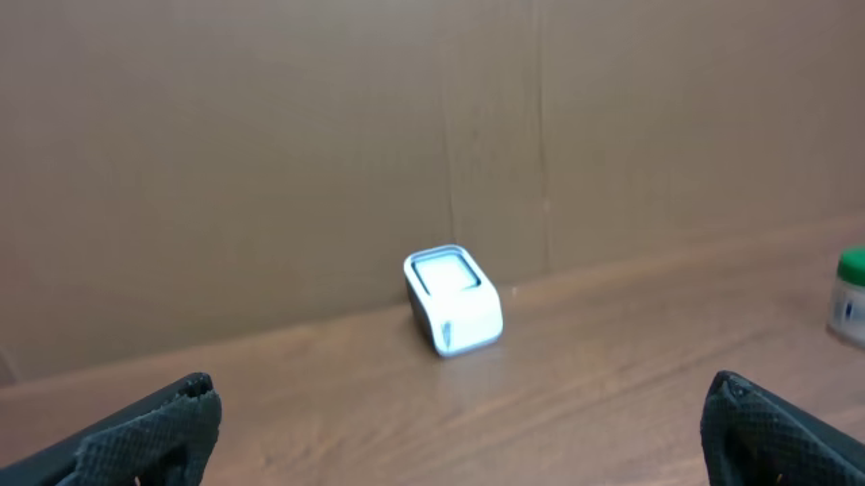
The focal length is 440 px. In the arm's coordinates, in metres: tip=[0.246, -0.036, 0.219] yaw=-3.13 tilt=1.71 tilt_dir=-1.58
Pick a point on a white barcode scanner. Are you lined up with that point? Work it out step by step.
White barcode scanner: pixel (452, 290)
Where the gripper would land, going straight down: below the picture
Gap right in the picture: about 0.006 m
Gap up in the picture: about 0.402 m
Picture right, in the arm's axes = (cos(yaw), sin(yaw)) = (cos(-3.13), sin(-3.13)) = (-1.000, -0.012)
Picture up, in the arm's axes = (-sin(yaw), cos(yaw)) = (0.012, -1.000)
Move = gap right * picture right + gap up * picture up = 0.006 * (-1.000, -0.012) + 0.402 * (0.012, -1.000) = (-0.001, -0.402) m
Goal = tip + move = (0.246, -0.036) + (-0.001, -0.402) = (0.245, -0.438) m
Length of the move = sqrt((-0.001)^2 + (-0.402)^2) = 0.402 m
Lined up (within 0.02 m)? 0.402 >= 0.02, so no
